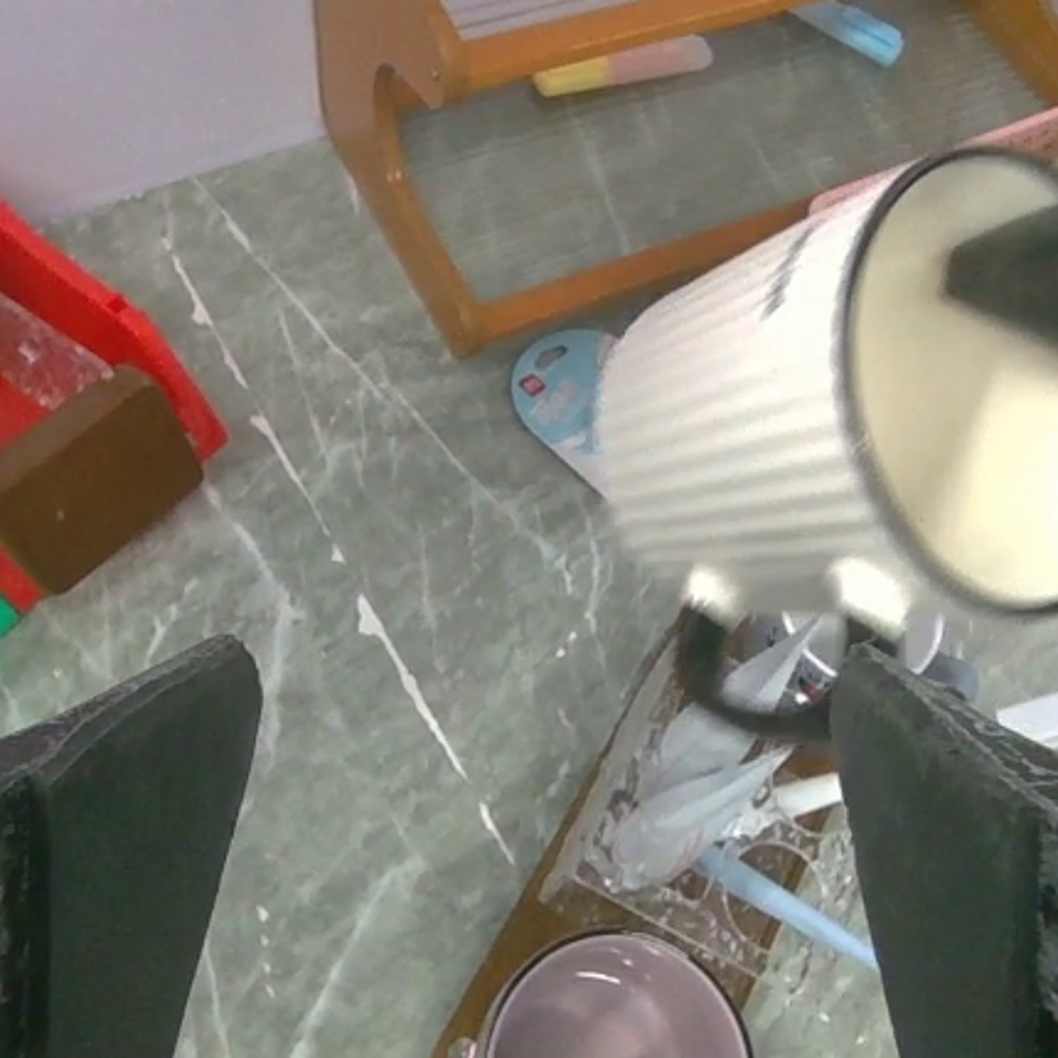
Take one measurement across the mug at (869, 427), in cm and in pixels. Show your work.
True span ≈ 7.6 cm
Endpoints: (773, 239), (957, 598)
Span in pixels = √((957 − 773)² + (598 − 239)²) = 403 px
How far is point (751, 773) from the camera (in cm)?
31.5
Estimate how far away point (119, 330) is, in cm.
46.6
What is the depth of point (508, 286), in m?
0.599
